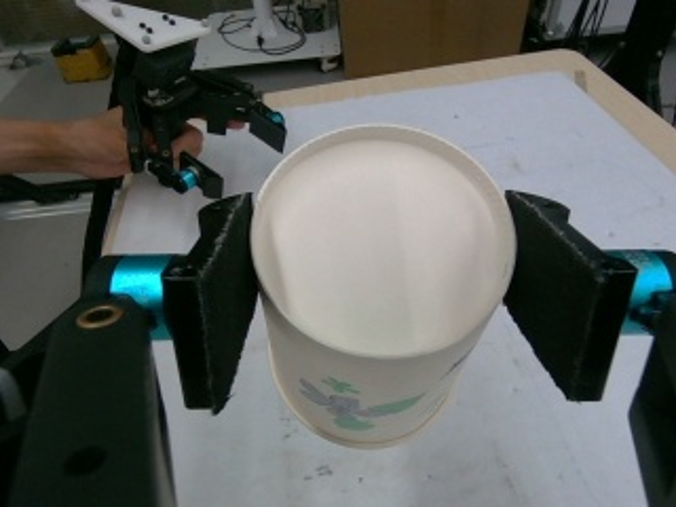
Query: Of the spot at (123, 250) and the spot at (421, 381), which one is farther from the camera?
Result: the spot at (123, 250)
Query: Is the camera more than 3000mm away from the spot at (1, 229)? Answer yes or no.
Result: no
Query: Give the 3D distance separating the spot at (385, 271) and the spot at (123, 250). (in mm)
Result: 363mm
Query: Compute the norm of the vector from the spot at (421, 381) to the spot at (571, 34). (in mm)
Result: 1419mm
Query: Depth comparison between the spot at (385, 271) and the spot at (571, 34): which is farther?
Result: the spot at (571, 34)
